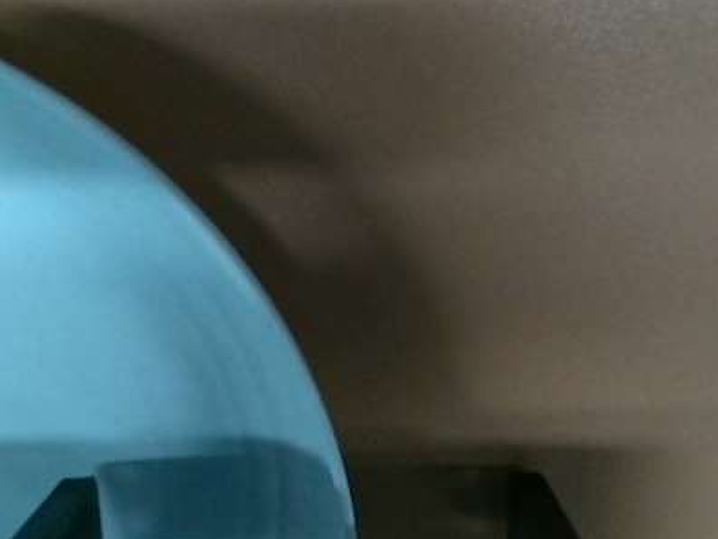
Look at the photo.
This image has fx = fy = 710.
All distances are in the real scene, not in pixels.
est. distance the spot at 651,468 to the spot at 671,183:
2.3 in.
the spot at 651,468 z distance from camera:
5.7 in.
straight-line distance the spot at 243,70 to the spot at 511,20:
1.8 in.
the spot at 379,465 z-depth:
5.8 in.
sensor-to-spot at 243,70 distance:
4.8 in.
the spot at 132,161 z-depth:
4.7 in.
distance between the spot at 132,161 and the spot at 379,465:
3.1 in.
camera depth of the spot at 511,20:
4.6 in.
